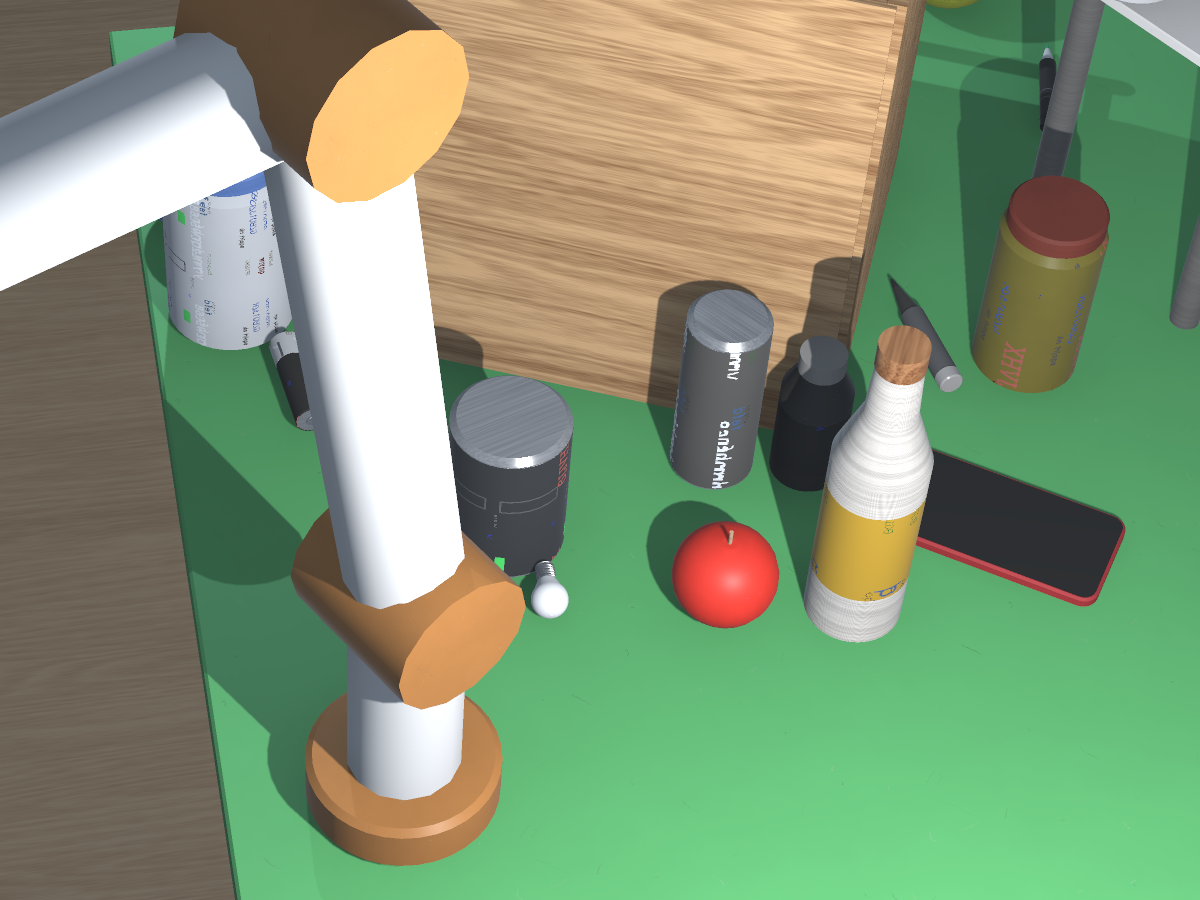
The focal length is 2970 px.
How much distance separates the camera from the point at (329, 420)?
1.41 m

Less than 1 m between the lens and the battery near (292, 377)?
No

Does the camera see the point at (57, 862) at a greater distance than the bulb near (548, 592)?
Yes

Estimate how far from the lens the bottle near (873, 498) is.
1.70 m

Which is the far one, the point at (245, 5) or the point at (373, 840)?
The point at (373, 840)

